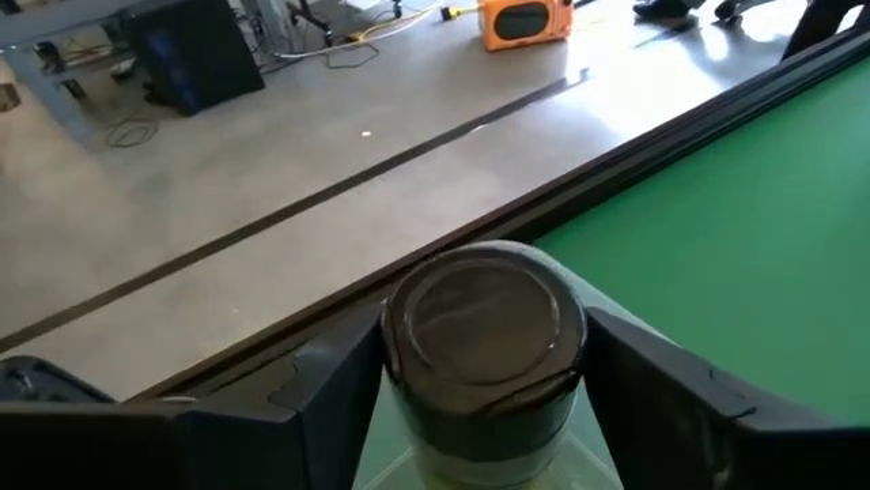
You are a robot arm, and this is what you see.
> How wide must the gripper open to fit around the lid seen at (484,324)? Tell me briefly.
My estimate is 1.6 in.
